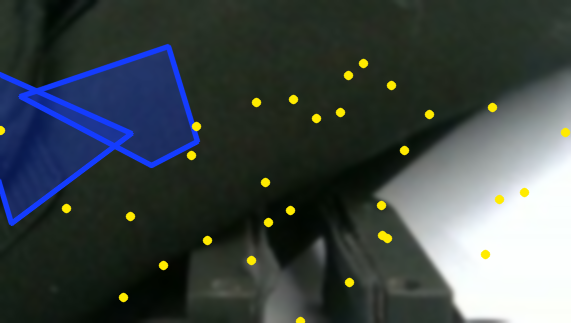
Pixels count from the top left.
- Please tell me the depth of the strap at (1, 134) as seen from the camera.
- 100 mm
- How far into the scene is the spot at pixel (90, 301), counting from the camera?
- 81 mm
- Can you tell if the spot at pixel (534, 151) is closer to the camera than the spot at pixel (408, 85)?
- no
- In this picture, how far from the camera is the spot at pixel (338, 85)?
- 89 mm
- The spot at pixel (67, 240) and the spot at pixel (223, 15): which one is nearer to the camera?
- the spot at pixel (67, 240)
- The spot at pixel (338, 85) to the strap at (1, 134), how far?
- 56 mm
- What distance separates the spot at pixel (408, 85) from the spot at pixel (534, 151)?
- 49 mm
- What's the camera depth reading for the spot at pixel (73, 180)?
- 96 mm
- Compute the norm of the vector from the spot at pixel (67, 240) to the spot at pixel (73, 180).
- 18 mm
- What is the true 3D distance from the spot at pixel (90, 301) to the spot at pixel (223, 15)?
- 52 mm
